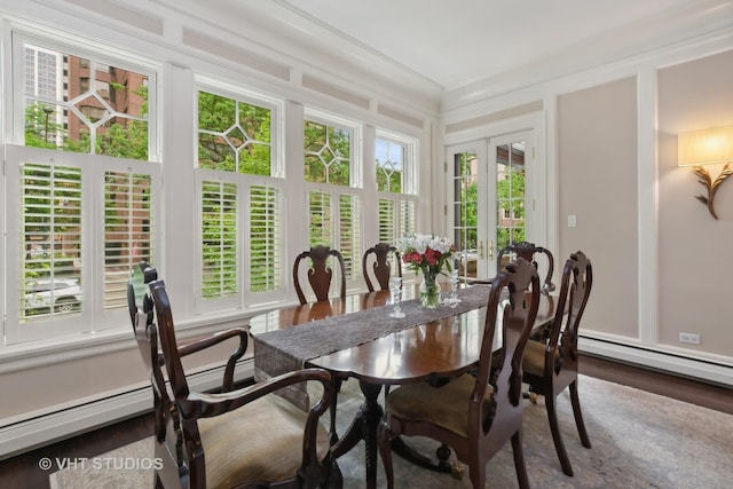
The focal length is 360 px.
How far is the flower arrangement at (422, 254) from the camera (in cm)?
208.6
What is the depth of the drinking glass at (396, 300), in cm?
211.9
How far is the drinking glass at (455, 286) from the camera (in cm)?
239.1
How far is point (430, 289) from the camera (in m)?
2.180
